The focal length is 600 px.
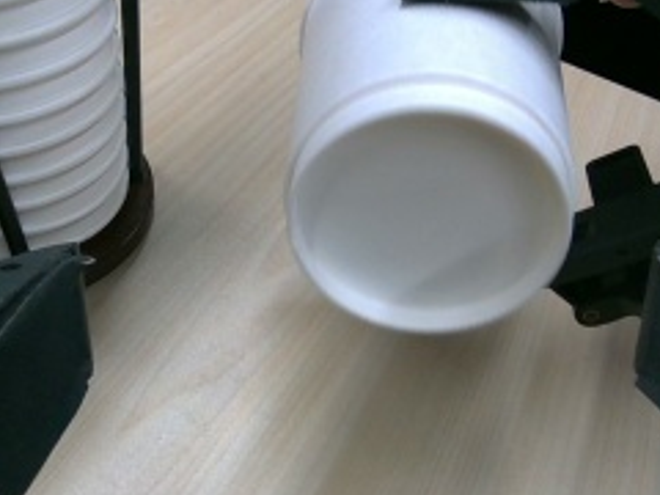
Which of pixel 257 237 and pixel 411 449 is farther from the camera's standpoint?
pixel 257 237

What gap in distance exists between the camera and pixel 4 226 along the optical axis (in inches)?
8.01

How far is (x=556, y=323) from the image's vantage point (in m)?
0.271

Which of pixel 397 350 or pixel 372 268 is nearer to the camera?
pixel 372 268

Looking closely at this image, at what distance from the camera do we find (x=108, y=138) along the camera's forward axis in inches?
8.58

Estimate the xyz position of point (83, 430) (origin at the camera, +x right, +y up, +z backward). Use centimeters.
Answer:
(-8.5, -6.3, -20.7)

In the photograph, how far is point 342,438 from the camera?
0.221m

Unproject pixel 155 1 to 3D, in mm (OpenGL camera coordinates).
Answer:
(-117, 164, -388)

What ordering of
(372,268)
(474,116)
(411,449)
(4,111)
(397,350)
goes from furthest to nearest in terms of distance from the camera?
(397,350)
(411,449)
(4,111)
(372,268)
(474,116)

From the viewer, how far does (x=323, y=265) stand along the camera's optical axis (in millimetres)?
155

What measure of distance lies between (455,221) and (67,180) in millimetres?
141

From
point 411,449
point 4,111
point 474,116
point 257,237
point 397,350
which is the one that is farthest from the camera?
point 257,237

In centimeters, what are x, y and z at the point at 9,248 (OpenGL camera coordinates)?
(-11.6, 0.0, -21.3)

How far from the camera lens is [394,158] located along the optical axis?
0.136 metres

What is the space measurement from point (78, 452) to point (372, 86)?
15.8cm

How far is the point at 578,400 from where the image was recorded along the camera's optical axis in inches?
9.76

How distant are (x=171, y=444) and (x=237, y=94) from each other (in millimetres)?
203

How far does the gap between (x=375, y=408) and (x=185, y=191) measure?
0.444ft

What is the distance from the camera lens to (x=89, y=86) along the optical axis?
19.3 cm

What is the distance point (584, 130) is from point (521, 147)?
269 mm

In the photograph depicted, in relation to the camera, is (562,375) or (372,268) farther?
(562,375)

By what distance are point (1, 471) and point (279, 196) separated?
0.762 ft

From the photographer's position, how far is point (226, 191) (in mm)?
290
